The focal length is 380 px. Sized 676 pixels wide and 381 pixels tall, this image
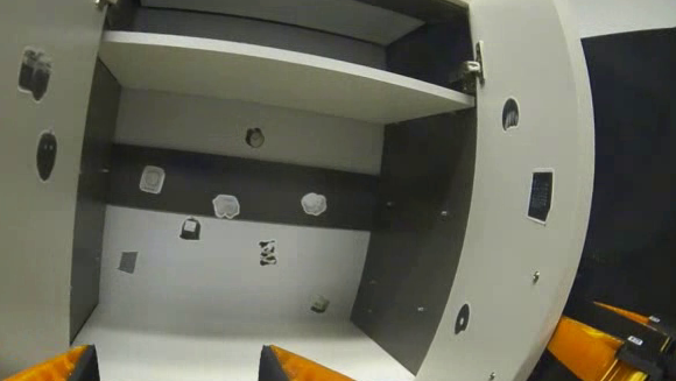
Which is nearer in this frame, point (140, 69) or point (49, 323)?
point (49, 323)

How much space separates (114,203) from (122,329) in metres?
0.243

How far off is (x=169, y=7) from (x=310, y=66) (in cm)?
36.0

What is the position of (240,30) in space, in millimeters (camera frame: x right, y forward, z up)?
(-155, 611, 333)

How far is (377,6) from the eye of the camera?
50.7 centimetres

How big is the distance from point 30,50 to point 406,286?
1.881ft

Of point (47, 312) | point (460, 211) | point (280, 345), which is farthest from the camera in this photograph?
point (280, 345)

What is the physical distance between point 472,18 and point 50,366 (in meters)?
0.578

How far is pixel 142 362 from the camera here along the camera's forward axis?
1.274 feet

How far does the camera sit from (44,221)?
21.7cm

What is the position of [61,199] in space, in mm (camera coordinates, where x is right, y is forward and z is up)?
(-231, 251, -10)

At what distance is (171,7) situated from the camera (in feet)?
1.800

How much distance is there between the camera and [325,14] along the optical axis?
57.4cm

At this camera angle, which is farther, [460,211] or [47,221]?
[460,211]

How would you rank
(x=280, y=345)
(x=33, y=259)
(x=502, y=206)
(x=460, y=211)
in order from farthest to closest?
(x=280, y=345) → (x=460, y=211) → (x=502, y=206) → (x=33, y=259)

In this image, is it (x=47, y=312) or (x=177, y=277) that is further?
(x=177, y=277)

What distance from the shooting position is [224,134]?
605mm

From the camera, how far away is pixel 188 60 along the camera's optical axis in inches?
15.56

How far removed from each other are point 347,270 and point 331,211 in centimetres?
13.5

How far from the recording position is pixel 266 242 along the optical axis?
641 millimetres

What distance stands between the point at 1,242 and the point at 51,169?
9.9 centimetres

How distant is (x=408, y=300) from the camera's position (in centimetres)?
55.4

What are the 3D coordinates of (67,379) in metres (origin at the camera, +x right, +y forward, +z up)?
(-0.084, 0.087, -0.077)
